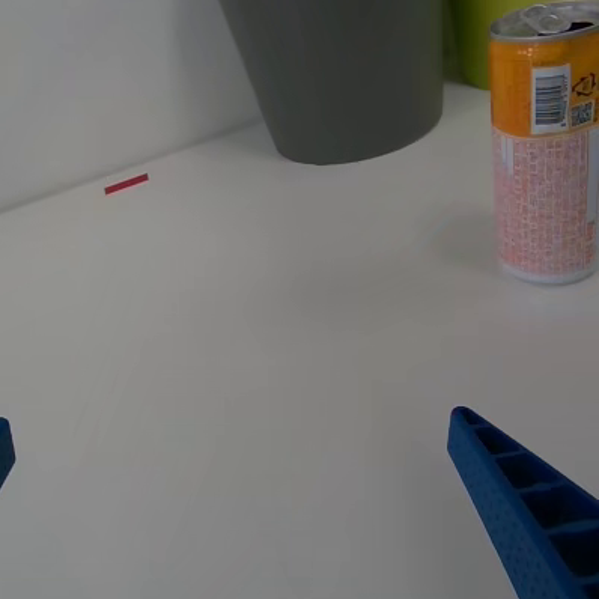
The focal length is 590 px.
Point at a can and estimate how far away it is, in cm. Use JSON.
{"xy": [545, 76], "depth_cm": 25.0}
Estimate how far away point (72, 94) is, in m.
0.579
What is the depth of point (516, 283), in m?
0.316
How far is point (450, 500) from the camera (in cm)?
22.5
